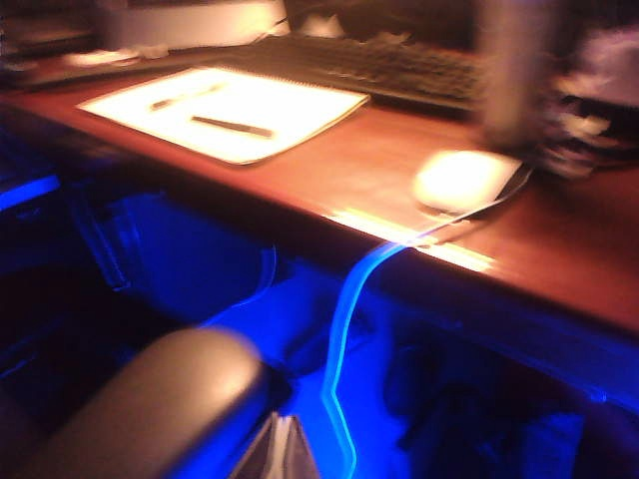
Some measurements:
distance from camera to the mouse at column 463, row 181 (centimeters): 39.6
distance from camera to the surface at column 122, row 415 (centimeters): 28.2
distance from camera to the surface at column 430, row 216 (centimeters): 37.6
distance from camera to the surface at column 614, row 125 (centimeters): 50.1
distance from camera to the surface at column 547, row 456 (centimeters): 64.6
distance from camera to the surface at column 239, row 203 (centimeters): 43.8
